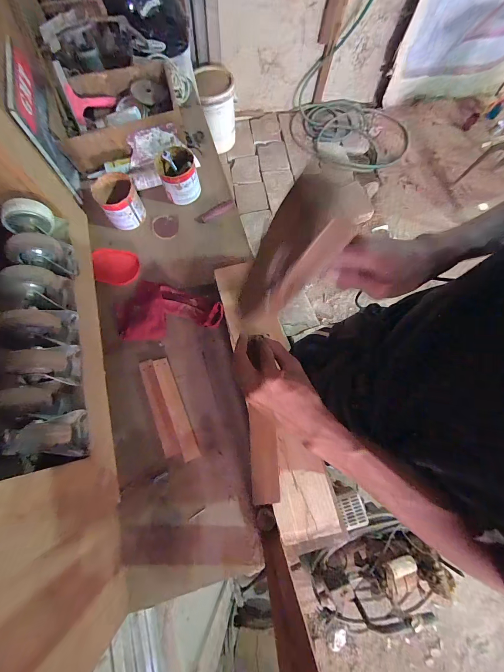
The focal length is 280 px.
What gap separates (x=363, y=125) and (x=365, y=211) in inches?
30.54

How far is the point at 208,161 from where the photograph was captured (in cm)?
83.6

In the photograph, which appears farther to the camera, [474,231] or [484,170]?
[484,170]

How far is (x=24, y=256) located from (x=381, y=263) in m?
0.509

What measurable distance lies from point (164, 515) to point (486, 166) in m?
2.635

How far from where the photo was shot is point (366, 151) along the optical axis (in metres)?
1.924

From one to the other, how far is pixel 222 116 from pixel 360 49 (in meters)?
0.982

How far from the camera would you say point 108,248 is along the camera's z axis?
28.76 inches

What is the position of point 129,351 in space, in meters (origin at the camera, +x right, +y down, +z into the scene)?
(-0.298, 0.034, 0.659)

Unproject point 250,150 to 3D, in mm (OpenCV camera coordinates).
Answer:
(-16, -1292, 1855)

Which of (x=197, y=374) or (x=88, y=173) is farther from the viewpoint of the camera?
(x=88, y=173)

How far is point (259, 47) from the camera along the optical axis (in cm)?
153.6

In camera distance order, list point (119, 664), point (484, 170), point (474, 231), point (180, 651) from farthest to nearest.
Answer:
1. point (484, 170)
2. point (180, 651)
3. point (119, 664)
4. point (474, 231)

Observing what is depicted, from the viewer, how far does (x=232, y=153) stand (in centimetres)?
180.4

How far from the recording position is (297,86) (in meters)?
1.780

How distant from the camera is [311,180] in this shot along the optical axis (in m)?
1.804

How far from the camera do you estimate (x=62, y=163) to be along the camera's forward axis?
0.693 metres

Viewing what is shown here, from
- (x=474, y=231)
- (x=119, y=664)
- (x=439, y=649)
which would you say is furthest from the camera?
(x=439, y=649)

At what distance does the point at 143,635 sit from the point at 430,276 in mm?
932

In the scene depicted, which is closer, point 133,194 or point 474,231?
point 474,231

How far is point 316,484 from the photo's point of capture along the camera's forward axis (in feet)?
1.887

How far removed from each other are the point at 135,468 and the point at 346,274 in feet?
1.897

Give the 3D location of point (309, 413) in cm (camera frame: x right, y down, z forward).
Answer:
(6.5, 8.9, 33.0)
